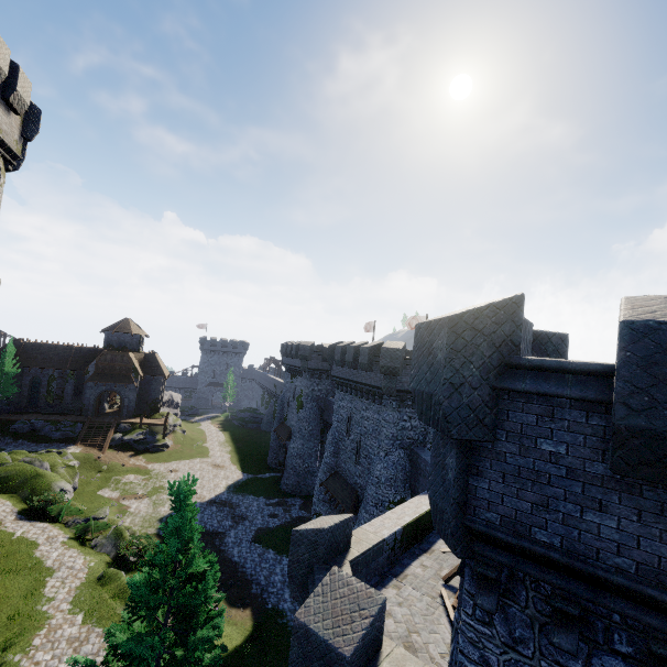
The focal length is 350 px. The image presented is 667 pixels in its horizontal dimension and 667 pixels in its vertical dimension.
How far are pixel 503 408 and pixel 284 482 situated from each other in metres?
40.4

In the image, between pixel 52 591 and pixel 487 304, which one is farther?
pixel 52 591

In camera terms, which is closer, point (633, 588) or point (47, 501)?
point (633, 588)

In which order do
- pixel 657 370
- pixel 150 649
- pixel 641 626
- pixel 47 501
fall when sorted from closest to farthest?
pixel 657 370
pixel 641 626
pixel 150 649
pixel 47 501

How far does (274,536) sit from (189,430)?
3435 cm

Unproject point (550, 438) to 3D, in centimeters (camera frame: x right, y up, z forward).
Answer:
(296, -145, 479)

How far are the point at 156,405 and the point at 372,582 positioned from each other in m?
50.8

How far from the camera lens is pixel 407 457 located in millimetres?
23819

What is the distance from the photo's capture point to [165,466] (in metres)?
43.1

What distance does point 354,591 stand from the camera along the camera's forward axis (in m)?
7.12

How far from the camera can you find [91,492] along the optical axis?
3393 centimetres

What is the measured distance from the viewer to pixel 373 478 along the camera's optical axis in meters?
23.4

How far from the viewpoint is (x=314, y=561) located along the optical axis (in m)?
9.51

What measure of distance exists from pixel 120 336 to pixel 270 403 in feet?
97.0

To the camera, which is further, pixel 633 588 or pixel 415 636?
pixel 415 636

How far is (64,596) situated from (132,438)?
29297 mm

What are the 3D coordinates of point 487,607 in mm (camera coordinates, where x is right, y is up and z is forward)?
(2321, -4146, 5277)

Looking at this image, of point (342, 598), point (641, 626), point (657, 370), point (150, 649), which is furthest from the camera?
point (150, 649)

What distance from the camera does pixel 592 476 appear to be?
446 centimetres

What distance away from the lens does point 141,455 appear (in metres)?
44.3

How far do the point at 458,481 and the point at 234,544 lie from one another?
2917 centimetres

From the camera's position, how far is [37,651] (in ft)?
48.4

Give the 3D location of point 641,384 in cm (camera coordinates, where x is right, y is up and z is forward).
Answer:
(340, -58, 389)
